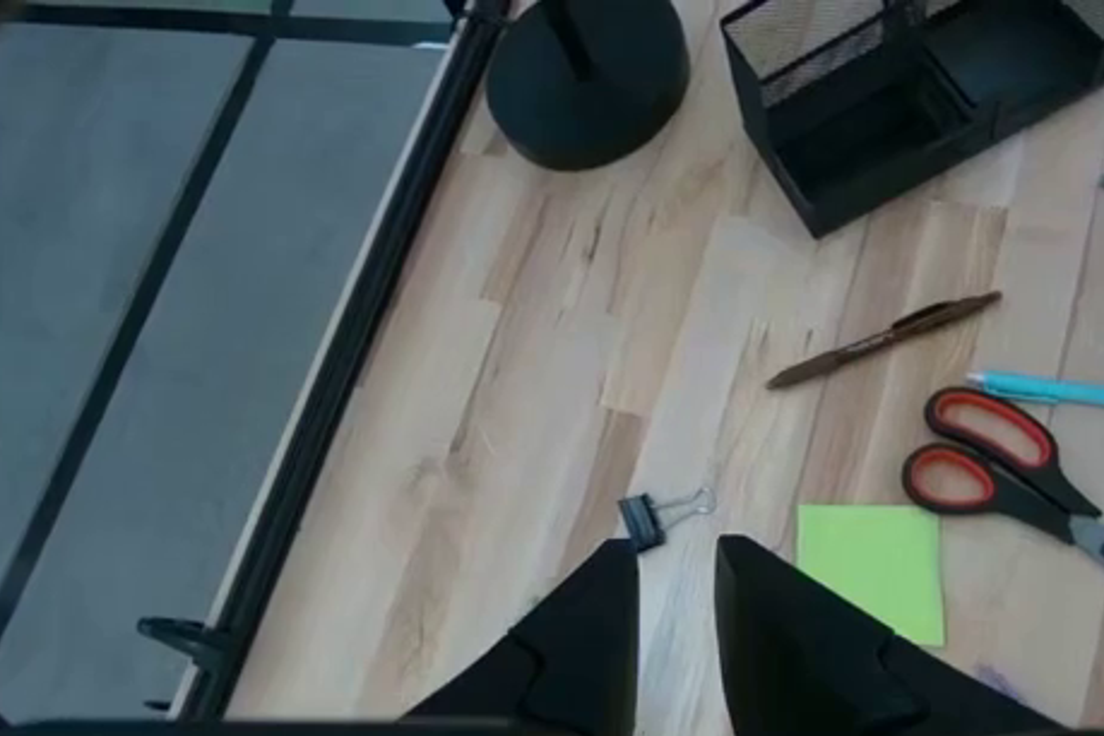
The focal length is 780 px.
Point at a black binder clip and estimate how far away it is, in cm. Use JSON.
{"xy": [648, 515], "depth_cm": 47.1}
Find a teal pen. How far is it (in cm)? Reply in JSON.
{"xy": [1013, 386], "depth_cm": 43.4}
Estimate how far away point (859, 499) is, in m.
0.446
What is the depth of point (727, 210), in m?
0.527
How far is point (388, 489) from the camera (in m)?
0.541
